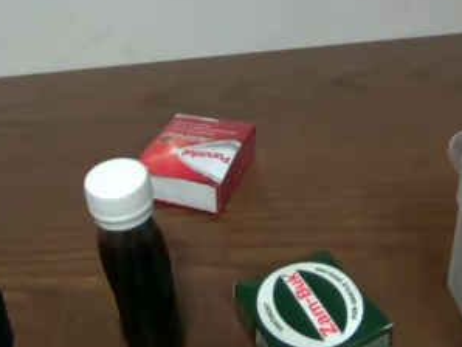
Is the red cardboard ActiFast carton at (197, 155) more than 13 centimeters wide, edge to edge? no
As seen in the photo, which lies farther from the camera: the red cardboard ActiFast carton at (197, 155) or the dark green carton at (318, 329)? the red cardboard ActiFast carton
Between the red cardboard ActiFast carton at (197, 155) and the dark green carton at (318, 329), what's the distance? 0.165 meters
